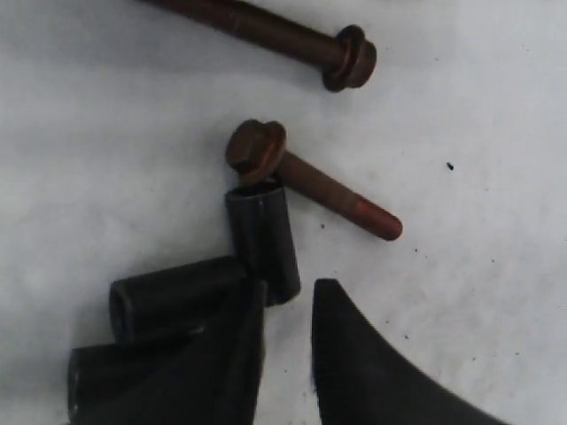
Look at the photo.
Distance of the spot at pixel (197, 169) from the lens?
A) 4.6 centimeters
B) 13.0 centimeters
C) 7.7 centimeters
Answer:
B)
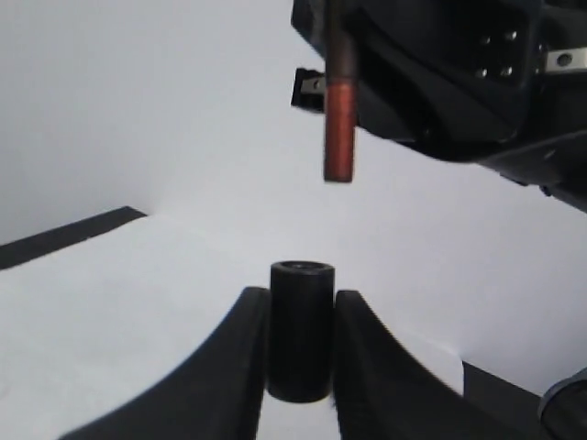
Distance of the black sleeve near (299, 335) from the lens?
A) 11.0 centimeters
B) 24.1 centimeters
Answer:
A)
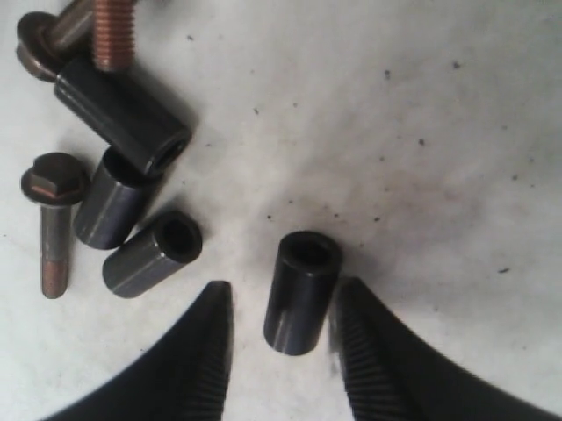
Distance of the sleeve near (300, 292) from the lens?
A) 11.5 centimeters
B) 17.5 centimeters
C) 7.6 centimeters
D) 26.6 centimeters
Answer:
A)
